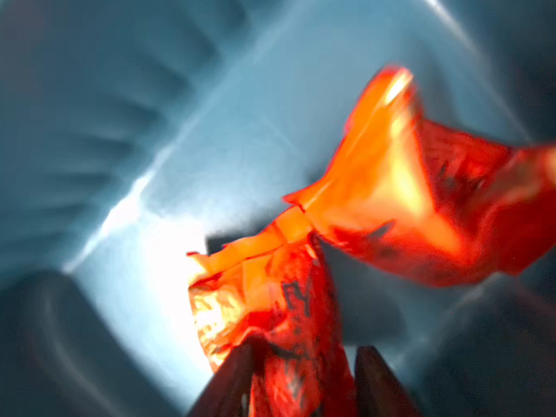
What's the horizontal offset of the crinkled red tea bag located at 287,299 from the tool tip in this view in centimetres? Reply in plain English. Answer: Roughly 0.7 centimeters left for the crinkled red tea bag located at 287,299.
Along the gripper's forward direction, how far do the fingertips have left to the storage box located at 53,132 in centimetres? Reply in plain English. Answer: 1.4 centimeters from the fingertips.
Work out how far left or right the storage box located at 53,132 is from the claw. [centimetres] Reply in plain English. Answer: Estimate: 7.2 centimeters left.
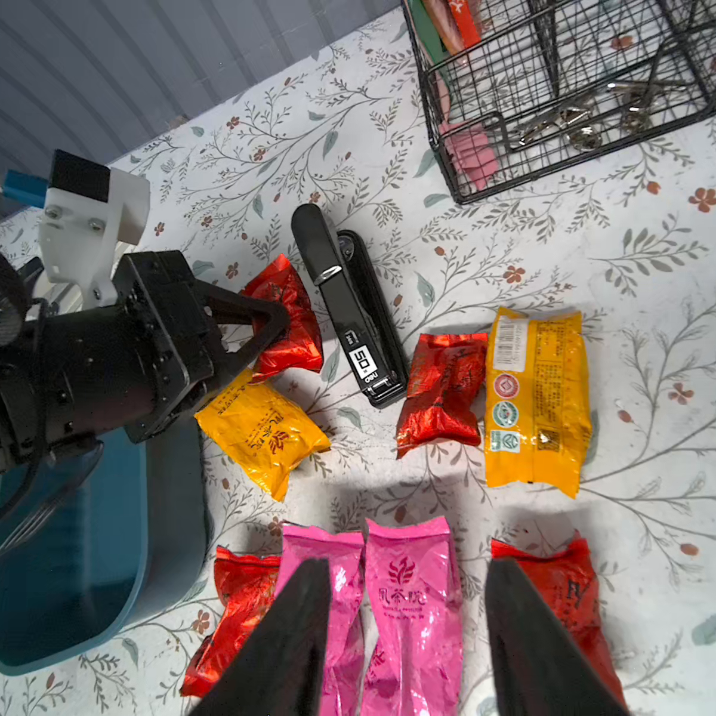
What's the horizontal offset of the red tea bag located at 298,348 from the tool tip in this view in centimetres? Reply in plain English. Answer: Roughly 8.1 centimeters left for the red tea bag located at 298,348.
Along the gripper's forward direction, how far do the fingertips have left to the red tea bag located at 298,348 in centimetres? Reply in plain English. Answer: 18.9 centimeters from the fingertips.
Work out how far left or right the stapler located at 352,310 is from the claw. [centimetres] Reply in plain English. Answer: Estimate: 4.5 centimeters left.
